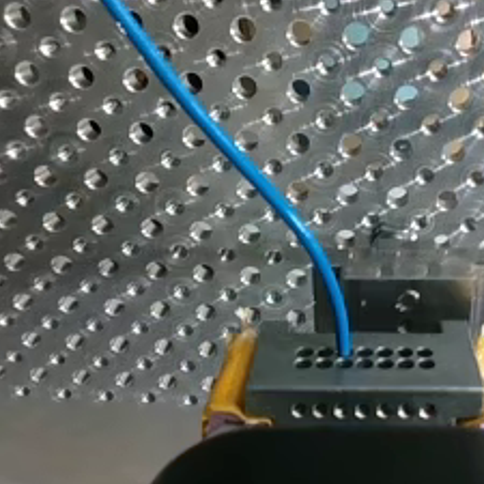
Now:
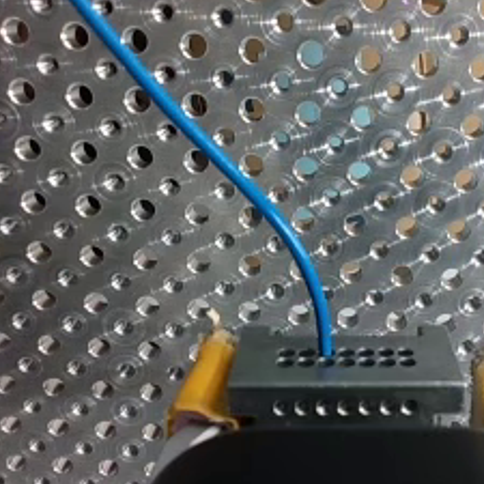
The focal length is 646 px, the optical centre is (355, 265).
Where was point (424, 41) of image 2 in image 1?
out of view
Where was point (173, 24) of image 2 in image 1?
out of view
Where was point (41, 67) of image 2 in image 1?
out of view
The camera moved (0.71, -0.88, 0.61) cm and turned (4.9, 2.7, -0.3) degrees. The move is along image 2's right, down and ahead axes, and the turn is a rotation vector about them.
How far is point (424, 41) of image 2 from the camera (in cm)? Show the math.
Match in image 1: out of view, so can't triangulate
Depth: about 25.3 cm
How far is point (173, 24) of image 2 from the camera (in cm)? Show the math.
Match in image 1: out of view, so can't triangulate
Depth: about 25.3 cm
